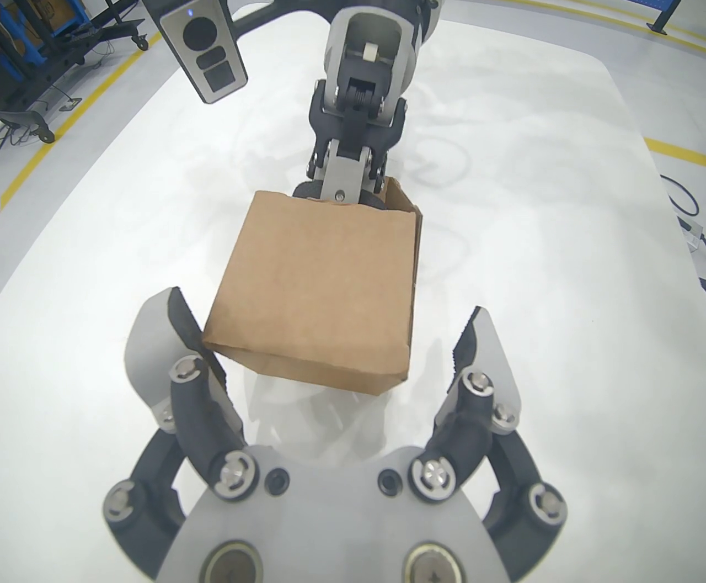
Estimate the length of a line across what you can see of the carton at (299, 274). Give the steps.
Actual size: about 7.8 cm
Endpoints: (228, 262), (414, 294)
Size in pixels = sqrt((414 - 228)^2 + (294 - 262)^2) = 189 px
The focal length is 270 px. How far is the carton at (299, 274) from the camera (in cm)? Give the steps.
Depth = focal length * actual size / size in pixels = 270 * 7.8 / 189 = 11.1 cm
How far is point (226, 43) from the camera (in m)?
0.130
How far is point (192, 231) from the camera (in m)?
0.221
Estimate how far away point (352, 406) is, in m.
0.164
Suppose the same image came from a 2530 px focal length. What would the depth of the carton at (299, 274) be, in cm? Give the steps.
Depth = focal length * actual size / size in pixels = 2530 * 7.8 / 189 = 104.4 cm
